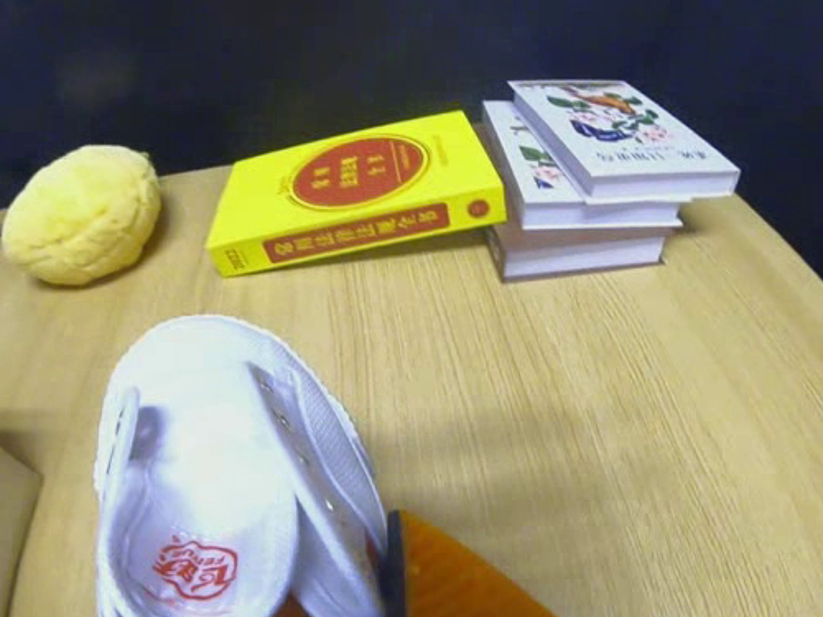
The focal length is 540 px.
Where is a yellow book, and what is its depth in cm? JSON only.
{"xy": [372, 188], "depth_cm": 44.3}
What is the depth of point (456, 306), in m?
0.401
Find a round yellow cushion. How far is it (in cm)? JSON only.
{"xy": [79, 221], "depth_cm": 42.0}
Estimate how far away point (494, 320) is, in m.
0.389
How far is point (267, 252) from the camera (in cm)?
43.7
